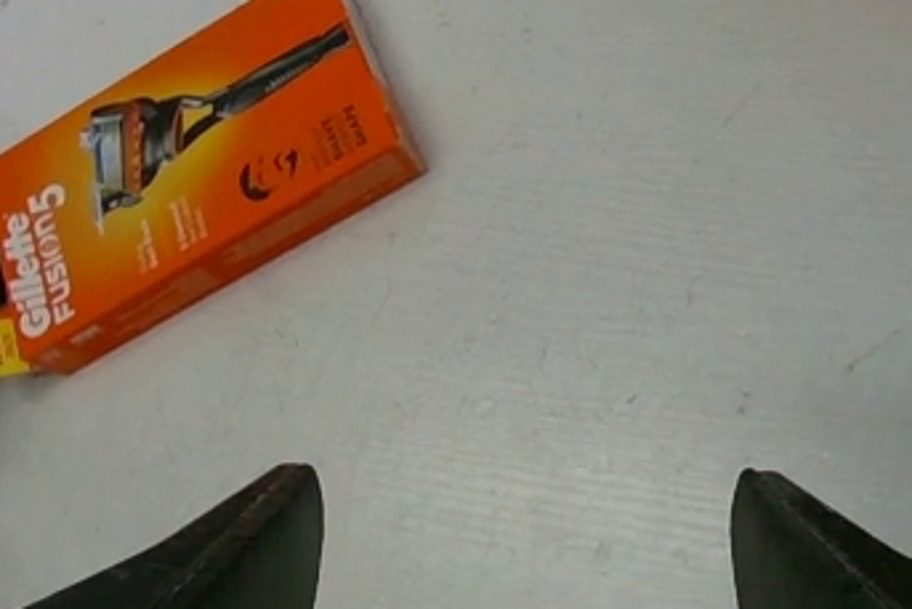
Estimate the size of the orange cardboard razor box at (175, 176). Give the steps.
Physical size ≈ 17.5 cm
Endpoints: (3, 274), (373, 65)
Size in the image = √((373 - 3)² + (274 - 65)²) = 425 px
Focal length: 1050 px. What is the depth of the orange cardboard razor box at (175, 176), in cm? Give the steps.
Distance from the camera = focal length × physical size / size in the image = 1050 × 17.5 / 425 = 43.2 cm
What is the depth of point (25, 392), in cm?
43.3
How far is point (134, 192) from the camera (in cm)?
41.4
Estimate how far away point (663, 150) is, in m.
0.373
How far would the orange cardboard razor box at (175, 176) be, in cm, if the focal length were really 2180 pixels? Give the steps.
Distance from the camera = focal length × physical size / size in the image = 2180 × 17.5 / 425 = 89.8 cm
